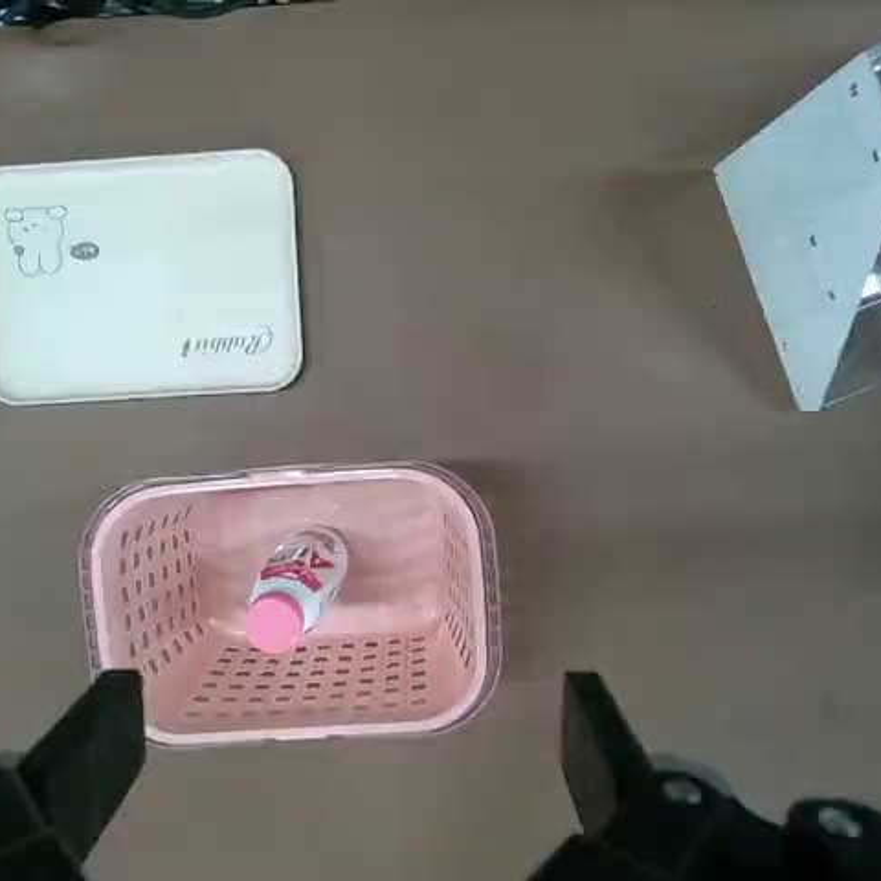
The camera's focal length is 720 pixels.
<question>Say which is more distant from the camera: the small bottle or the pink basket.</question>
<answer>The pink basket</answer>
<question>depth of the pink cap
[centimetres] Round it. Spell it out.</question>
<answer>Forty-seven centimetres</answer>
<question>What size is the pink basket along its longest edge, in centimetres? Round it. Spell it out.</question>
<answer>Twenty-nine centimetres</answer>
<question>Does the pink basket measure less than 10 centimetres from side to side? Return a boolean.</question>
<answer>False</answer>
